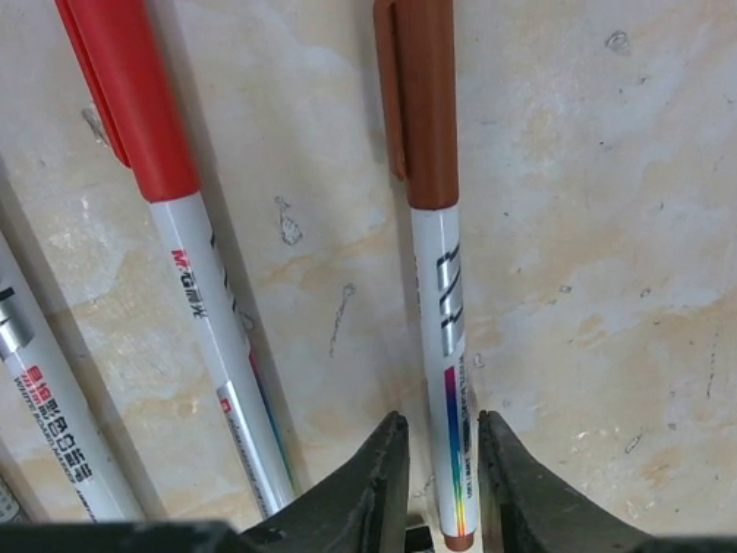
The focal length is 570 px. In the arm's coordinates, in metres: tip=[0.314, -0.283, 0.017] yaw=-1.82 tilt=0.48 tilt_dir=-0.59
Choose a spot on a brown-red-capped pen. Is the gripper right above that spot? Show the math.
Brown-red-capped pen: pixel (440, 292)
Going straight down, the gripper lands at: (444, 426)
Offset right in the picture ≈ -0.002 m
Offset up in the picture ≈ 0.039 m
Picture right, in the arm's axes = (cos(yaw), sin(yaw)) = (cos(-1.82), sin(-1.82)) = (-0.247, -0.969)
Picture up, in the arm's axes = (-sin(yaw), cos(yaw)) = (0.969, -0.247)
Move = offset right · picture right + offset up · picture up = -0.002 · (-0.247, -0.969) + 0.039 · (0.969, -0.247) = (0.038, -0.008) m
Goal = tip + move = (0.314, -0.283) + (0.038, -0.008) = (0.352, -0.291) m
Distance to move = √(0.038² + (-0.008)²) = 0.039 m
Lined up (within 0.02 m)? 0.039 ≥ 0.02, so no
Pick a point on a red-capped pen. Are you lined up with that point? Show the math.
Red-capped pen: pixel (185, 250)
Going straight down, the gripper lands at: (444, 426)
Offset right in the picture ≈ -0.052 m
Offset up in the picture ≈ 0.052 m
Picture right, in the arm's axes = (cos(yaw), sin(yaw)) = (cos(-1.82), sin(-1.82)) = (-0.247, -0.969)
Picture up, in the arm's axes = (-sin(yaw), cos(yaw)) = (0.969, -0.247)
Move = offset right · picture right + offset up · picture up = -0.052 · (-0.247, -0.969) + 0.052 · (0.969, -0.247) = (0.063, 0.038) m
Goal = tip + move = (0.314, -0.283) + (0.063, 0.038) = (0.377, -0.245) m
Distance to move = √(0.063² + 0.038²) = 0.074 m
Lined up (within 0.02 m)? 0.074 ≥ 0.02, so no
